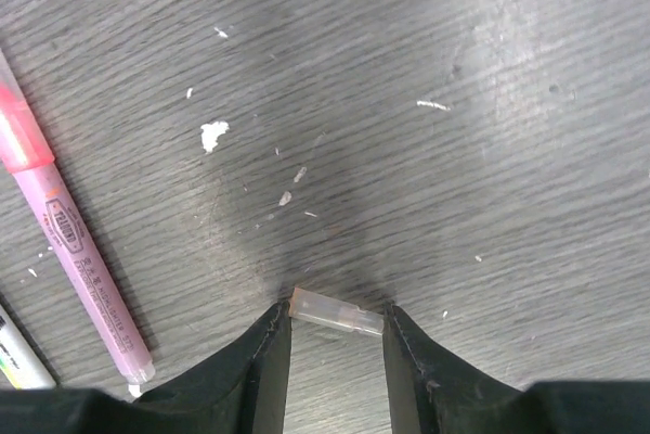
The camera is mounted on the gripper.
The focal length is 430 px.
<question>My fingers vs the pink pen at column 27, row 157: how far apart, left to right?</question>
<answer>Just about 8.7 cm left.</answer>
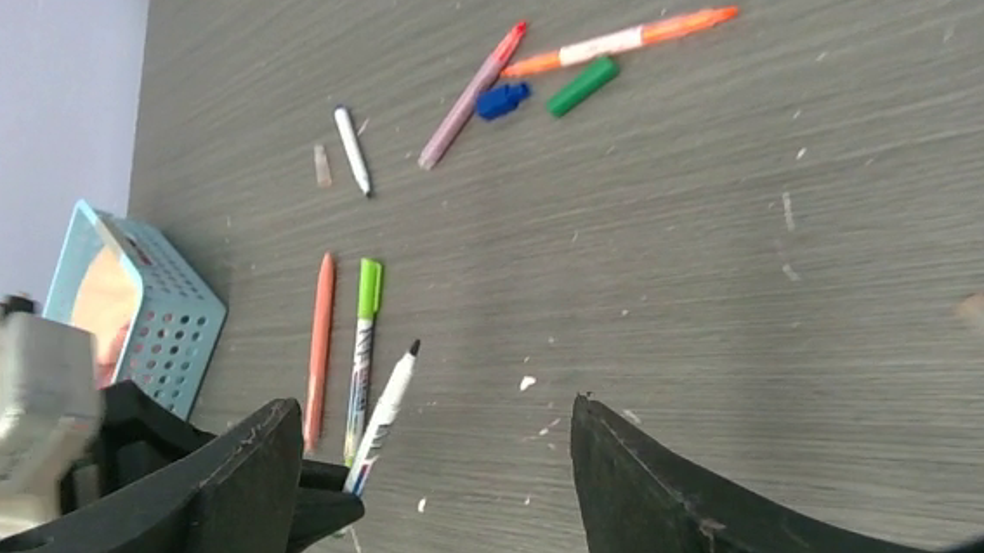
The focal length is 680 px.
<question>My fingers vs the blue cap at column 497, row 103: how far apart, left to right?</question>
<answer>Just about 3.5 cm right.</answer>
